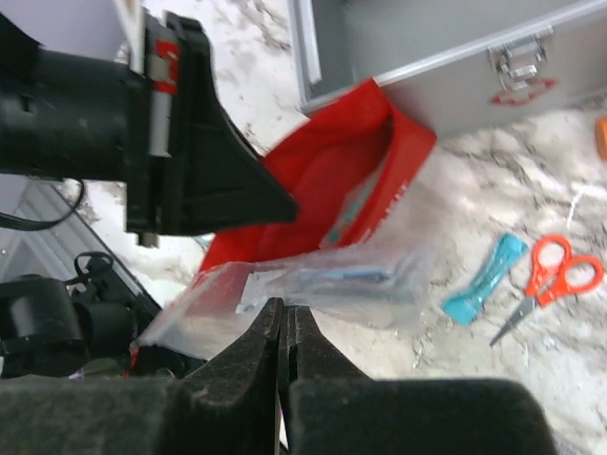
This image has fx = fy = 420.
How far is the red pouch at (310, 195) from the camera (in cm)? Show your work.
Physical span ≈ 7.4 cm
Opposite edges: (266, 156), (360, 239)
Span in the image = √((360 - 266)² + (239 - 156)²) = 125 px
Depth = focal length × physical span / span in the image = 420 × 7.4 / 125 = 24.9 cm
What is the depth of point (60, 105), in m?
0.169
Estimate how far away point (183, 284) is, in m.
0.446
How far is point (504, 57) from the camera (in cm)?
21.5
